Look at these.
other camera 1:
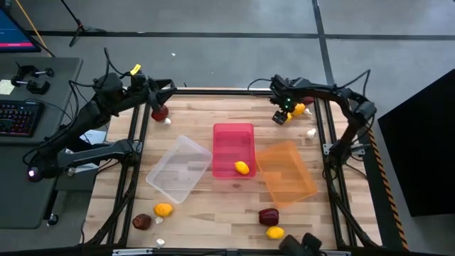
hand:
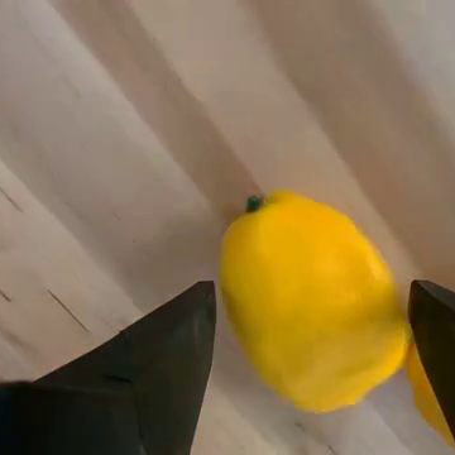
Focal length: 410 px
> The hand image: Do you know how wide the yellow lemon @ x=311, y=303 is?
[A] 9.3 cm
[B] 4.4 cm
[B] 4.4 cm
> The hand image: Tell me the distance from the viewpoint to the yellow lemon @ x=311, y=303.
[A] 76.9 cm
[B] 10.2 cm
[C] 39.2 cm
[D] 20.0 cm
[B] 10.2 cm
